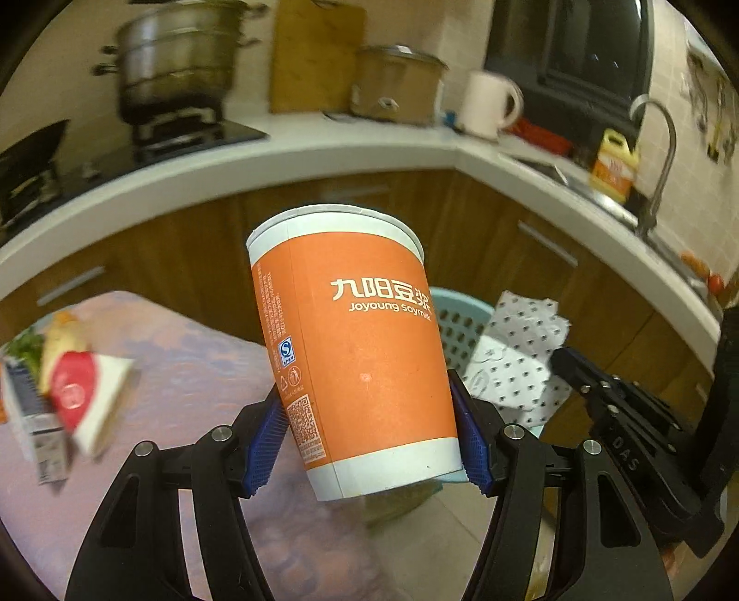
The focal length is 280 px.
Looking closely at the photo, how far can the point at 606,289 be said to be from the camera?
372 mm

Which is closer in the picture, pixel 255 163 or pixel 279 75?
pixel 255 163

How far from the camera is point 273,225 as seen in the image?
0.105 metres

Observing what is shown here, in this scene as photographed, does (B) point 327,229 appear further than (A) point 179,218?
No

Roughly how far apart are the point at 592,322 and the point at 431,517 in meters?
0.697

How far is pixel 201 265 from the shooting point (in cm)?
37.3

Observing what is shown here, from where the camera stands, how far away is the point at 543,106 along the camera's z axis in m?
0.725

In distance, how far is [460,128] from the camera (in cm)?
73.3

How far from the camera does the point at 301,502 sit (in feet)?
0.489

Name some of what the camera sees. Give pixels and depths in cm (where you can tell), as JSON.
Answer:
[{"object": "yellow bottle", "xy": [614, 171]}, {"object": "steel pot", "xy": [180, 56]}, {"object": "pink patterned cloth", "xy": [185, 370], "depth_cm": 19.8}, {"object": "white kettle", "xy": [490, 104], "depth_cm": 64.4}]

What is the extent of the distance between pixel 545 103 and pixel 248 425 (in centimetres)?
125.2

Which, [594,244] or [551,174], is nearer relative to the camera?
[594,244]

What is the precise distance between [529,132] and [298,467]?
1172mm

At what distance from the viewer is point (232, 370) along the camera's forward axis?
0.209 meters

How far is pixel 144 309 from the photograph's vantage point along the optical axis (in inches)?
9.07

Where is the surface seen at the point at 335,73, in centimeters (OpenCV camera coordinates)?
(-11.2, -77.4, 70.5)

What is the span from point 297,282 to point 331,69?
3.207 feet

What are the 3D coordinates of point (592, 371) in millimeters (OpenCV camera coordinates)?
(138, 40, 132)
